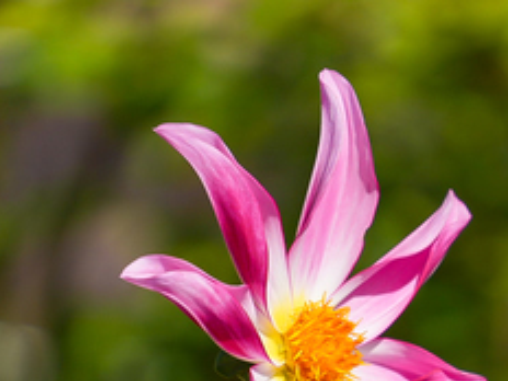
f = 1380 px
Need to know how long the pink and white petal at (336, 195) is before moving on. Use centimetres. 3.8 centimetres
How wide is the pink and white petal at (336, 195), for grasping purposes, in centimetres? 1.2 centimetres
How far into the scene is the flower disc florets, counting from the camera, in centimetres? 25.1 centimetres
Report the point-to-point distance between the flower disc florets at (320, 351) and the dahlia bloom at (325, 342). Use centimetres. 0.3 centimetres
